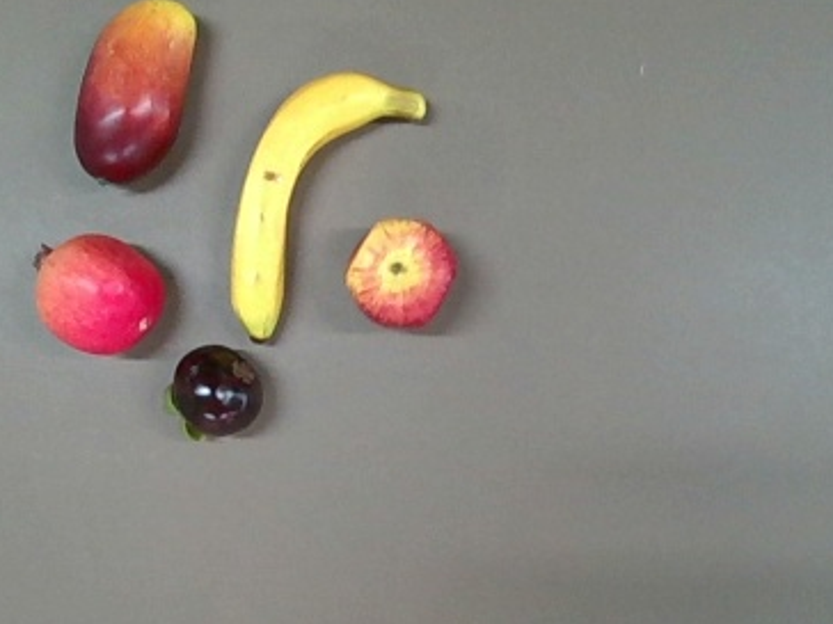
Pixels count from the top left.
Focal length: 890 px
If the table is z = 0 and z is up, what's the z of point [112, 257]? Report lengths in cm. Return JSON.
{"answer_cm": 5.7}
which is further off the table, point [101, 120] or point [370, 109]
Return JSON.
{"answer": "point [101, 120]"}
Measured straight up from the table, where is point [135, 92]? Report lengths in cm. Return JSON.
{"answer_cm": 5.2}
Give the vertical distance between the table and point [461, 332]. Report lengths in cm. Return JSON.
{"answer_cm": 0.0}
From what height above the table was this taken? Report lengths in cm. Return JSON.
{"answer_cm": 61.4}
